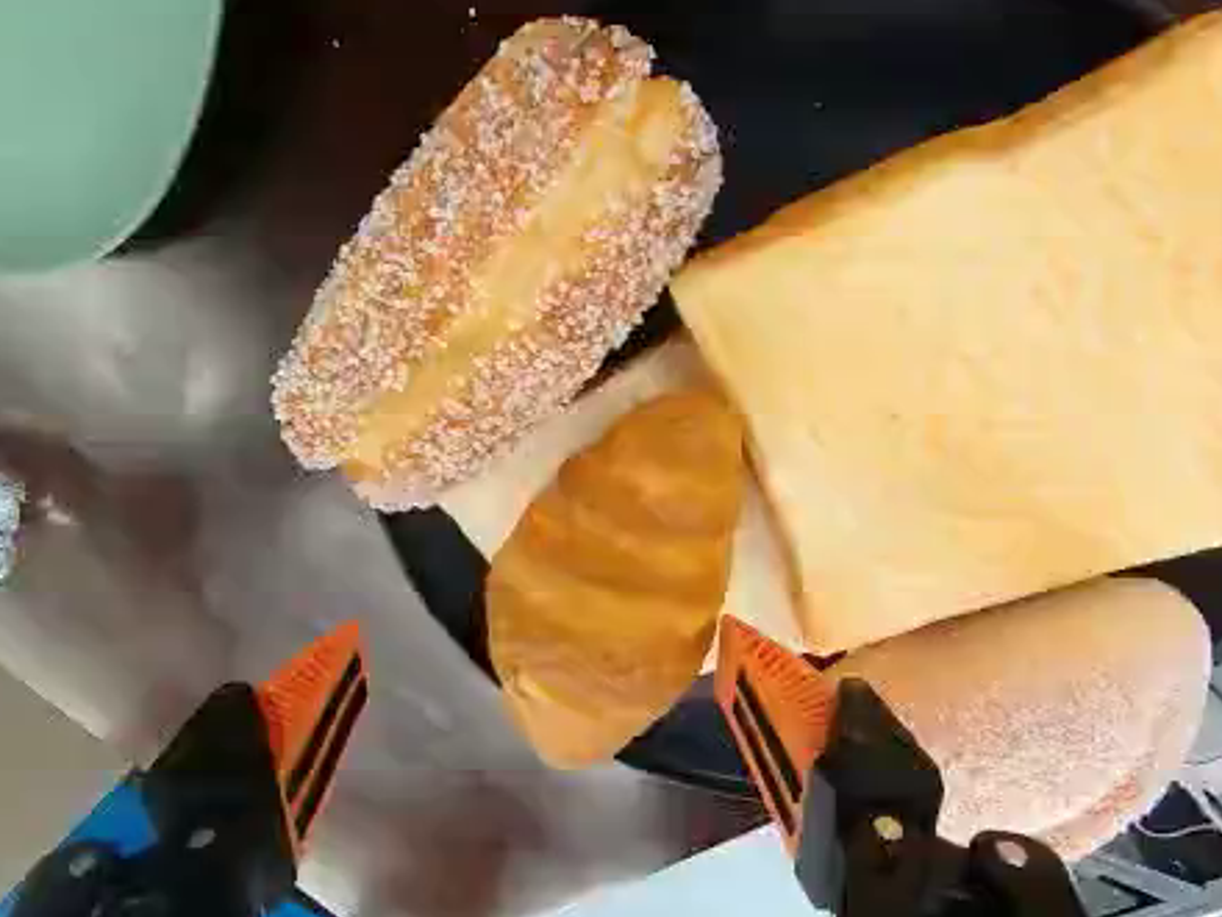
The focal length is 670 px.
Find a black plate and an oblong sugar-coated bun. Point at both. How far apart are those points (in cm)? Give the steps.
Black plate: pixel (842, 43), depth ≈ 14.7 cm
Oblong sugar-coated bun: pixel (1053, 704), depth ≈ 16.0 cm
Offset in the image plane ≈ 15.9 cm
Depth offset = 16.0 − 14.7 = 1.3 cm
Total distance = √(offset in the image plane² + depth offset²) = √(15.9² + 1.3²) = 16.0 cm
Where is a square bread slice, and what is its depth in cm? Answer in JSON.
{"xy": [998, 357], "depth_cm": 14.3}
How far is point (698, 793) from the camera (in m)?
0.29
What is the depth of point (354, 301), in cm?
14.4
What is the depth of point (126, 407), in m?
0.28
